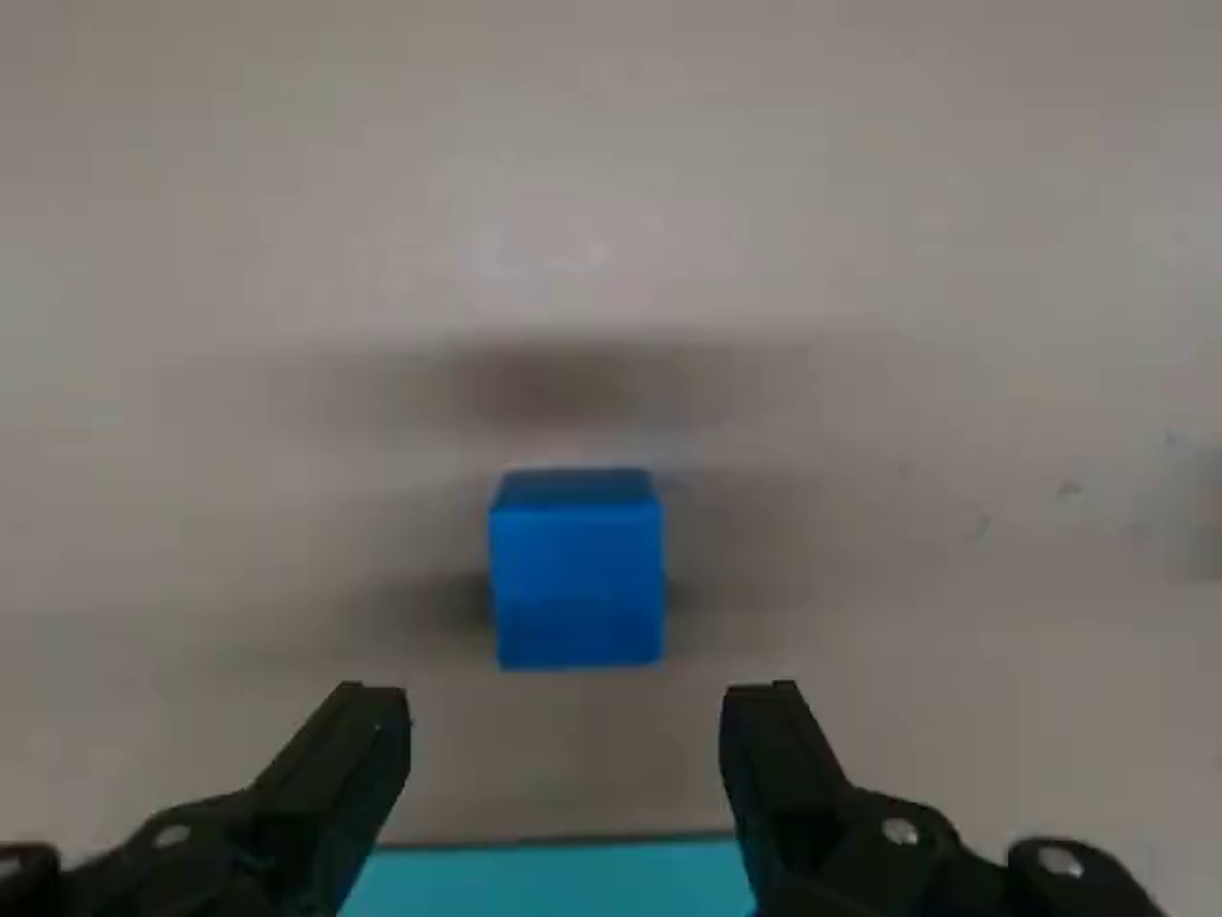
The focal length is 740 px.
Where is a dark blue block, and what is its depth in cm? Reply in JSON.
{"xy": [577, 566], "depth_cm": 20.8}
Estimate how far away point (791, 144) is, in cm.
23.4
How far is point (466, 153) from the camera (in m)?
0.23
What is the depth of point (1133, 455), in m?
0.26
